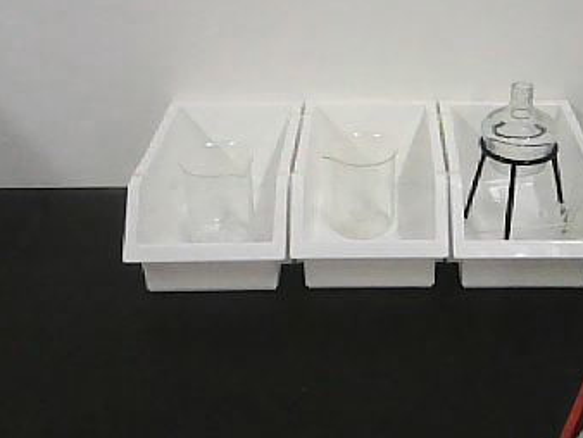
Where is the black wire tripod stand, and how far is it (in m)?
(511, 162), 0.860 m
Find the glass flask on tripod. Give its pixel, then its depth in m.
(518, 140), 0.885 m
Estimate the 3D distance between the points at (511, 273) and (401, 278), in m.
0.11
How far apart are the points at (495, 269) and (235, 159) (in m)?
0.35
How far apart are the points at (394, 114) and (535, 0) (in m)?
0.21
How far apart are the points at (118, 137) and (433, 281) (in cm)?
43.2
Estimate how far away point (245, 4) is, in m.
0.95
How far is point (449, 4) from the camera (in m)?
0.96
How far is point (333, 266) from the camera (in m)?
0.84
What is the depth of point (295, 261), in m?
0.82
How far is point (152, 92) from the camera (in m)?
0.99
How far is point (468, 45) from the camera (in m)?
0.98
